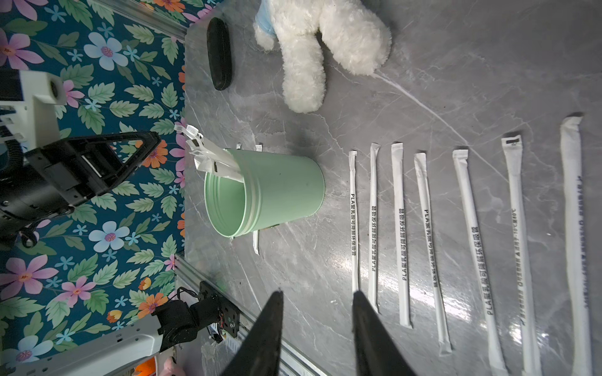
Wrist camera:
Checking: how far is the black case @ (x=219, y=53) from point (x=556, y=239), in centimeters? 64.4 centimeters or so.
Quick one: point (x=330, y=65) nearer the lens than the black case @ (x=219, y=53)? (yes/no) yes
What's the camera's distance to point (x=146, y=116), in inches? I'd estimate 26.9 inches.
